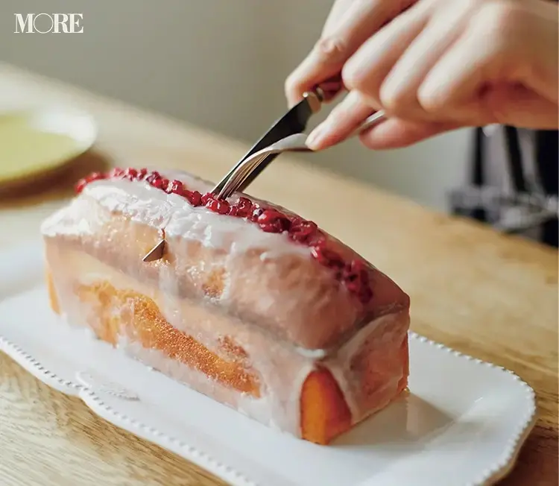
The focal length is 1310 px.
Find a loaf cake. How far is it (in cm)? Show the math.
Pixel: (229, 300)
Edge pixels: (50, 216), (405, 380)
Apparent span = sqrt((405 - 50)^2 + (380 - 216)^2) = 391 px
Actual span: about 15.4 cm
Depth = focal length * actual span / apparent span = 1310 * 15.4 / 391 = 51.6 cm
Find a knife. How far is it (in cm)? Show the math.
Pixel: (280, 133)
Edge pixels: (215, 194), (322, 91)
Apparent span = sqrt((322 - 215)^2 + (194 - 91)^2) = 149 px
Actual span: about 6.5 cm
Depth = focal length * actual span / apparent span = 1310 * 6.5 / 149 = 57.1 cm
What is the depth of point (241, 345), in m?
0.511
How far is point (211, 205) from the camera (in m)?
0.531
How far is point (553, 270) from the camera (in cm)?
65.9
